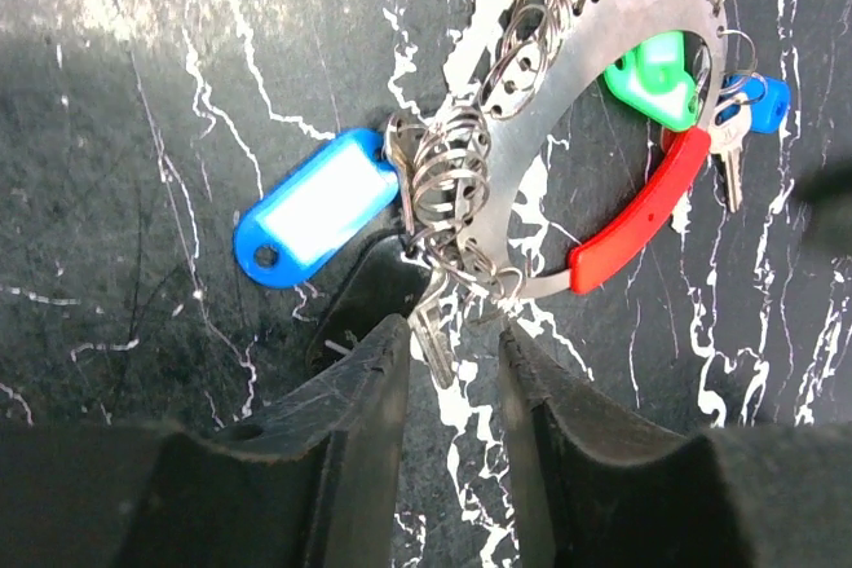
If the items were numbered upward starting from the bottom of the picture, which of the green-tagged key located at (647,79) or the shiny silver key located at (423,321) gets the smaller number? the shiny silver key
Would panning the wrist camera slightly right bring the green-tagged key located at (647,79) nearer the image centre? yes
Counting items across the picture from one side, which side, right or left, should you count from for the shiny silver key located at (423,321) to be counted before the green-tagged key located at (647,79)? left
